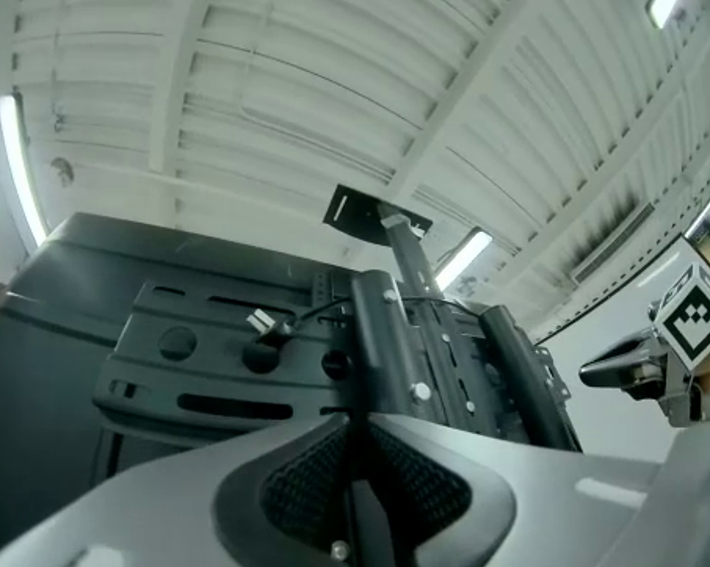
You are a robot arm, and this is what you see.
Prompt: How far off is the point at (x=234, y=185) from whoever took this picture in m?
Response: About 1.5 meters from the camera.

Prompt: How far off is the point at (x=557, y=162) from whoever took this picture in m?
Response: About 1.6 meters from the camera.

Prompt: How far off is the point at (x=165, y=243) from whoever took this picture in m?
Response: About 0.3 meters from the camera.

